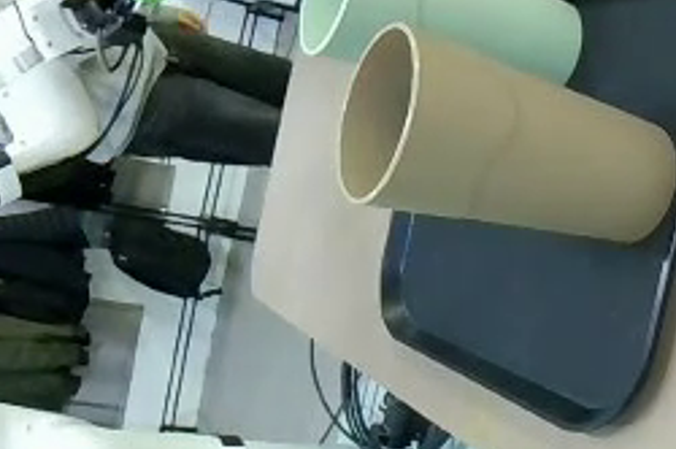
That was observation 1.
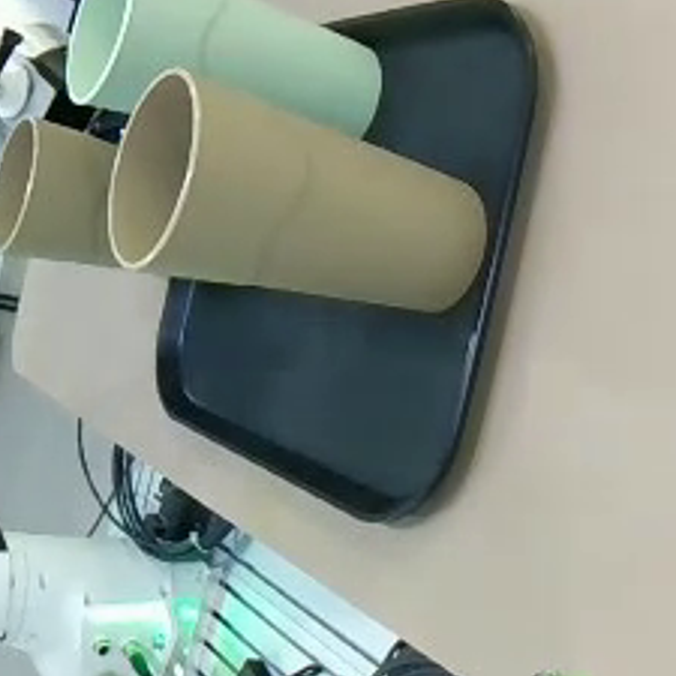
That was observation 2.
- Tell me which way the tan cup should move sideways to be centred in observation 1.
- Left.
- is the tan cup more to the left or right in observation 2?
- Left.
